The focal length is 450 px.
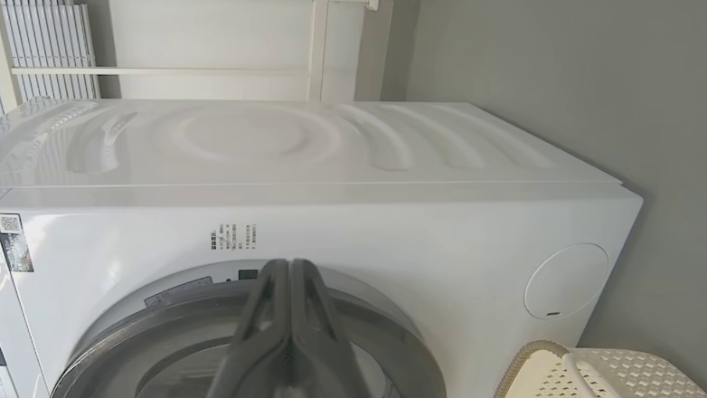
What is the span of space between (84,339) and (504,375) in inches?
20.34

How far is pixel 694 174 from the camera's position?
51.9 cm

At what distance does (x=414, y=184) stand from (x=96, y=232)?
1.130 feet

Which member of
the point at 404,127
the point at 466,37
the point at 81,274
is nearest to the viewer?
the point at 81,274

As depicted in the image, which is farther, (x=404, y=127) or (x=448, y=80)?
(x=448, y=80)

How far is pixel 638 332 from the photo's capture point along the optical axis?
0.57m

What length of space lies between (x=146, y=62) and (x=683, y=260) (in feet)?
4.06

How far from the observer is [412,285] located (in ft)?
1.66

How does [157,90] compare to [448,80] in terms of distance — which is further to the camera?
[157,90]

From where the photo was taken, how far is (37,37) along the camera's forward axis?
1115mm

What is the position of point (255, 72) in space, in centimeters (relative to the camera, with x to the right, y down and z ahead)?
(-28.6, -36.2, 127.7)

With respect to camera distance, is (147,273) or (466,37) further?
(466,37)

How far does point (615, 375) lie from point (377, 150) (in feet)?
1.18

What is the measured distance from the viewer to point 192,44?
121.2cm

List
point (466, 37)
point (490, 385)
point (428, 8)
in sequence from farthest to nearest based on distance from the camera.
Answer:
point (428, 8)
point (466, 37)
point (490, 385)

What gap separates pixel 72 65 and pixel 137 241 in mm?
1017

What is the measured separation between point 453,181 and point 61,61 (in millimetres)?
1154

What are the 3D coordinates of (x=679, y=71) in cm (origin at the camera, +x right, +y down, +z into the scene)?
(34.5, -13.6, 54.0)

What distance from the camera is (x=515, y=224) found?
0.51m

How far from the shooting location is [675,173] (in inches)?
21.30

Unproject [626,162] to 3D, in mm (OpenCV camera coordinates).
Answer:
(328, -43, 604)

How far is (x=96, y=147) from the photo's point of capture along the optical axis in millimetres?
528

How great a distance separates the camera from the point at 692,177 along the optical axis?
52.2 centimetres
